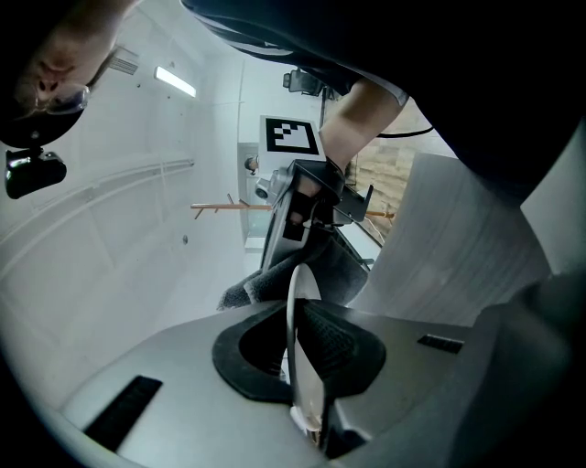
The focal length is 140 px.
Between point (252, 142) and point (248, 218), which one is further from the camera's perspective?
point (248, 218)

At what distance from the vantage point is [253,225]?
216.21 inches

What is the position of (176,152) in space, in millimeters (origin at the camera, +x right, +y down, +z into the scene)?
(-2629, -1777, 2319)

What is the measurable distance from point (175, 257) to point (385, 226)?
4.17m

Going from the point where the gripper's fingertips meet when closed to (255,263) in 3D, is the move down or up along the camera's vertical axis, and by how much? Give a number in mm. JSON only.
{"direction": "down", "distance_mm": 1213}

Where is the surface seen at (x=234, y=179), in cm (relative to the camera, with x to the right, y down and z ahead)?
(-156.7, -138.5, 346.3)

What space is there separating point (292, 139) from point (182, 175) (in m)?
4.18

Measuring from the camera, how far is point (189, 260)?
3.37 meters

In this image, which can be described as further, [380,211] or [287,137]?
[380,211]

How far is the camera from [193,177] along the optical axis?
3.16 metres

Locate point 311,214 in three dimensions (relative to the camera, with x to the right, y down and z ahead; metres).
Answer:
(0.020, -0.017, 0.143)

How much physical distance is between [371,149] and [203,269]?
530.3cm

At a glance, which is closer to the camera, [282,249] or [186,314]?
[282,249]

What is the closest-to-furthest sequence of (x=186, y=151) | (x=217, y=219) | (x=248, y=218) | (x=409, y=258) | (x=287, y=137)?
(x=287, y=137) < (x=409, y=258) < (x=186, y=151) < (x=217, y=219) < (x=248, y=218)

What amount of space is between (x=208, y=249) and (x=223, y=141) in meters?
3.26

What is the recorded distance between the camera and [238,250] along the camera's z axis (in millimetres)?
4453

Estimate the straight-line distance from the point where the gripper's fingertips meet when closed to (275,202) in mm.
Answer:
117

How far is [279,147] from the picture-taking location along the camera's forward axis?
120 mm

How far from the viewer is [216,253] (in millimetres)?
4236

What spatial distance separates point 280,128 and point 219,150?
13.102ft

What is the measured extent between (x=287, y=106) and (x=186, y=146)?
280.1 centimetres

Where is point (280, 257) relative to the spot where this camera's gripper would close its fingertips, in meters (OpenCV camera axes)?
(-0.020, -0.027, 0.023)

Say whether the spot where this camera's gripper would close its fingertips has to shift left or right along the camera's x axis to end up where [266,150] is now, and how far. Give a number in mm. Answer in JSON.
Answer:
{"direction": "left", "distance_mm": 32}

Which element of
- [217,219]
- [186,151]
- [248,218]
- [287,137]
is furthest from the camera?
[248,218]

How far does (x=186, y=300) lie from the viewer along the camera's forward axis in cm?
299.3

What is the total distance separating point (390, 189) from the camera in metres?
1.27

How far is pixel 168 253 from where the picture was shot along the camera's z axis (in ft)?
8.33
